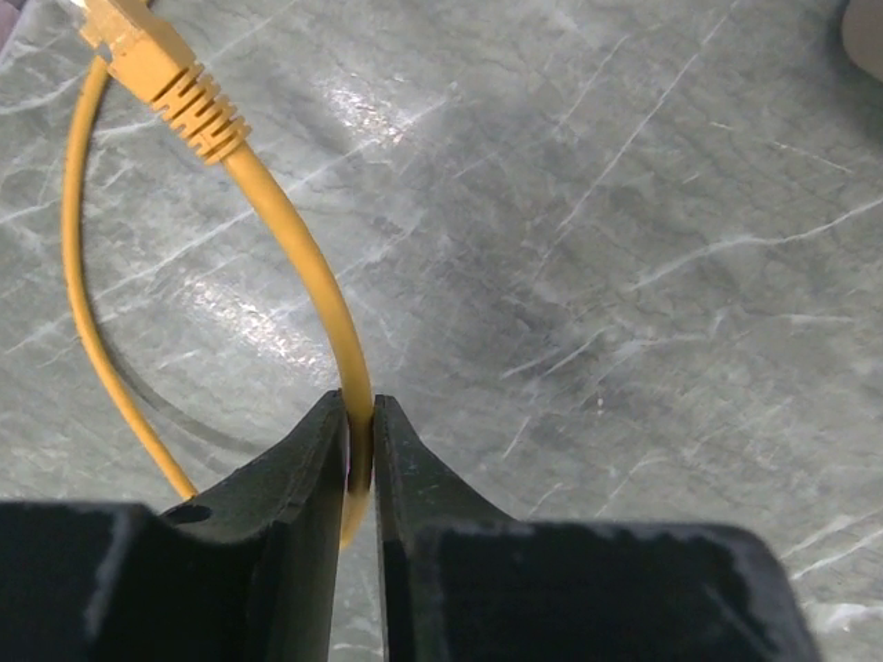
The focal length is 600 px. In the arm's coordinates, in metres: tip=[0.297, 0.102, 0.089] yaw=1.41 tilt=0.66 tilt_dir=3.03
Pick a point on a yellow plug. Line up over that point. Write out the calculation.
Yellow plug: pixel (148, 55)
Where the gripper would land: (376, 334)
Error right in the picture ≈ -0.034 m
Error up in the picture ≈ 0.074 m
Picture right, in the arm's axes = (cos(yaw), sin(yaw)) = (cos(1.41), sin(1.41)) = (0.160, 0.987)
Picture up, in the arm's axes = (-sin(yaw), cos(yaw)) = (-0.987, 0.160)
Move = error right * picture right + error up * picture up = -0.034 * (0.160, 0.987) + 0.074 * (-0.987, 0.160) = (-0.078, -0.022) m
Target = tip + move = (0.297, 0.102) + (-0.078, -0.022) = (0.219, 0.080) m
Length of the move = sqrt((-0.078)^2 + (-0.022)^2) = 0.081 m
Lined up before the move (within 0.02 m)? 0.081 >= 0.02, so no
